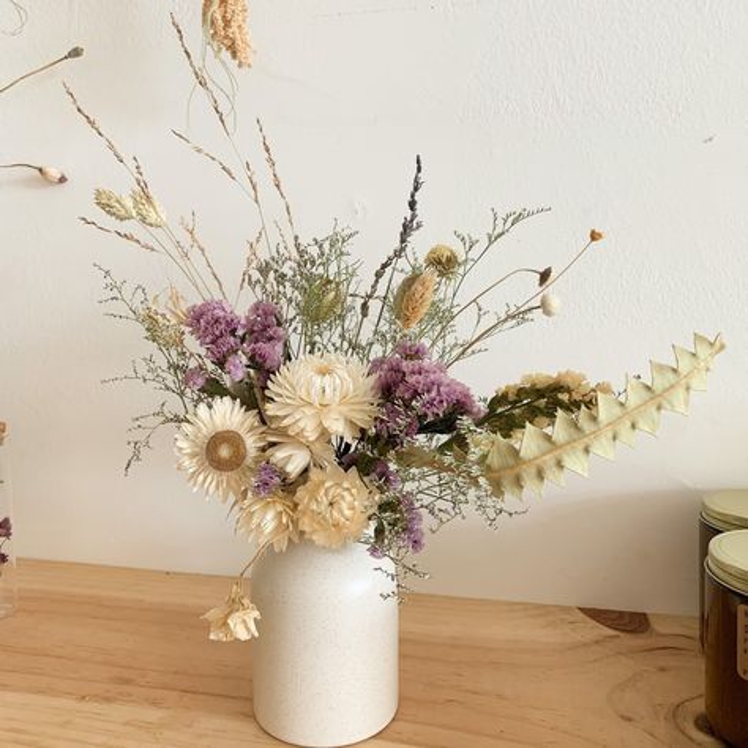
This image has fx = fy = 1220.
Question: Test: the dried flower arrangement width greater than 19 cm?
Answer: yes

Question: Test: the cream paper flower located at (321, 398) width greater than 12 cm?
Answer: no

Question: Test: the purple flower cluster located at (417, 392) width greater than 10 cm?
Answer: no

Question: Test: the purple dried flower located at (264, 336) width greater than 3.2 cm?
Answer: no

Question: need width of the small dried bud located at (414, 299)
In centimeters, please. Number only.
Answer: 1.7

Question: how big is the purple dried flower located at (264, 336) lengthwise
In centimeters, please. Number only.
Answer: 3.5

